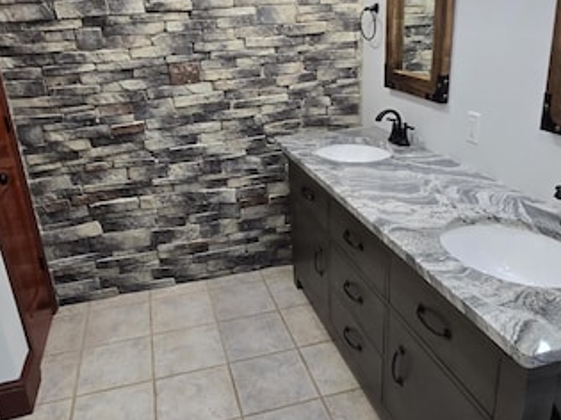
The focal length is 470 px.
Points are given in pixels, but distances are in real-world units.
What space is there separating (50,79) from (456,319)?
2.08 meters

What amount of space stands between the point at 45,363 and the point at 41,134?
114 centimetres

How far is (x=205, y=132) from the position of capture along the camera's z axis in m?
2.58

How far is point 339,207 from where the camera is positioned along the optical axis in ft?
6.24

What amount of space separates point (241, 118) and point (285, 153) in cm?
37

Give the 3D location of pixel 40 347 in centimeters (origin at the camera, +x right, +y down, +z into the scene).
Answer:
(-120, 68, 226)

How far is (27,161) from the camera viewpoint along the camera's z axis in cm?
232

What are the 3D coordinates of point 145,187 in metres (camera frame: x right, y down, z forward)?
(-0.77, -0.13, 2.57)

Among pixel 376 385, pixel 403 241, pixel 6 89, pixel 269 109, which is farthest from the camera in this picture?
pixel 269 109

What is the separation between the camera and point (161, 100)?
7.99 ft

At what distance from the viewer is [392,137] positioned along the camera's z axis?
242 centimetres

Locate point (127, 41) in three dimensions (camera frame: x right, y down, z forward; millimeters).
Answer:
(-778, -848, 2275)

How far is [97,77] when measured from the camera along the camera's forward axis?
229 cm

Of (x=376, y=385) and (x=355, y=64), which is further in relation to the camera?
(x=355, y=64)

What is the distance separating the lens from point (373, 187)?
1.85m

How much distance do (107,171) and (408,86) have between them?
1608 mm

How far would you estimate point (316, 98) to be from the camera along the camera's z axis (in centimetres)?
273

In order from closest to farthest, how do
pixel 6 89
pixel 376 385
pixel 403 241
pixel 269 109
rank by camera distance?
pixel 403 241, pixel 376 385, pixel 6 89, pixel 269 109

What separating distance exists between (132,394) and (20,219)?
39.7 inches

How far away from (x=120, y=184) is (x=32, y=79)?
68 cm

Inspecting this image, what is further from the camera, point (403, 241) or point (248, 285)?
point (248, 285)

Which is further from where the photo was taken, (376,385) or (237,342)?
(237,342)

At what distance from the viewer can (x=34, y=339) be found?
7.09 feet
